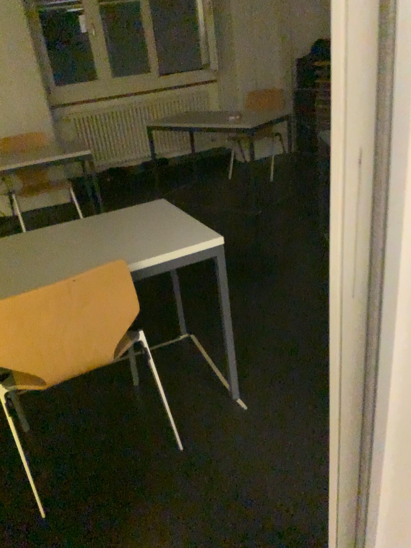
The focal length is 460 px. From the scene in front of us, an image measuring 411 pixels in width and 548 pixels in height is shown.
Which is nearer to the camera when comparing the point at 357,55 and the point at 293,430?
the point at 357,55

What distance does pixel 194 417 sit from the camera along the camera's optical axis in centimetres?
183

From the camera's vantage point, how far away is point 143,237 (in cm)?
166

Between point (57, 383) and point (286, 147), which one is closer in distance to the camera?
point (57, 383)

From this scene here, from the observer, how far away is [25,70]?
4.26 meters

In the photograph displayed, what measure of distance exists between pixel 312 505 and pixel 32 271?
1154mm

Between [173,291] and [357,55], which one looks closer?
[357,55]

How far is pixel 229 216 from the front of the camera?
3963mm

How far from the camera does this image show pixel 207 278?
115 inches

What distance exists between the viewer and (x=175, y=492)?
5.02 ft

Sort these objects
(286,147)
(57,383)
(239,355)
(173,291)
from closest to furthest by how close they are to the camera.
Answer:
(57,383)
(239,355)
(173,291)
(286,147)

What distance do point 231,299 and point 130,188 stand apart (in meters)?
2.60

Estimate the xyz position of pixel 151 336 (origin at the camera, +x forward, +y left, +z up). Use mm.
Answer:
(2375, 273, -353)

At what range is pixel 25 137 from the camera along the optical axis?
442 centimetres

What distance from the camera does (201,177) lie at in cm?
489

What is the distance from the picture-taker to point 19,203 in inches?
153

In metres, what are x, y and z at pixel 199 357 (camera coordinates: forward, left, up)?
(2.20, 0.03, -0.43)

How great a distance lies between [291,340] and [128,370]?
2.60 ft

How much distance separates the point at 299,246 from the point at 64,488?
2135 mm

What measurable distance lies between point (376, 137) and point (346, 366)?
35cm

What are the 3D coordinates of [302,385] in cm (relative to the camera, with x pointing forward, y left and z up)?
(193, -41, -50)

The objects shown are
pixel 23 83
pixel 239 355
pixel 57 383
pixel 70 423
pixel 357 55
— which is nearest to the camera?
pixel 357 55

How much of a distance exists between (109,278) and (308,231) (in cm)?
229
